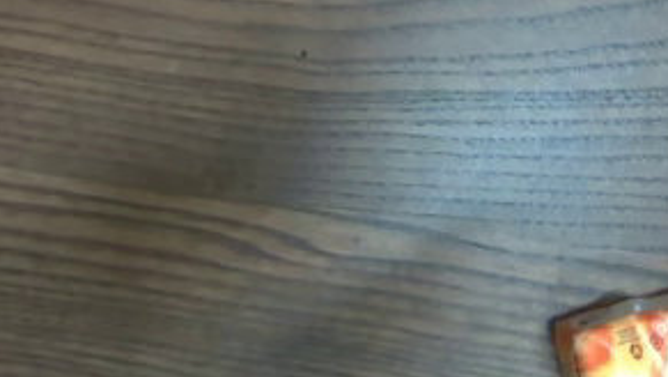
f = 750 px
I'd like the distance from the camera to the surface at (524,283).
The camera is 251 mm from the surface at (524,283).
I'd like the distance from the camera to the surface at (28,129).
The camera is 256 mm from the surface at (28,129).
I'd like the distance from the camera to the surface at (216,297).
The camera is 255 mm from the surface at (216,297).
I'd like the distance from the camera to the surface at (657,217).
The camera is 248 mm from the surface at (657,217).
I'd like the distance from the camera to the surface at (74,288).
The camera is 257 mm from the surface at (74,288).
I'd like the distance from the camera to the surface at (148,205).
The camera is 255 mm from the surface at (148,205).
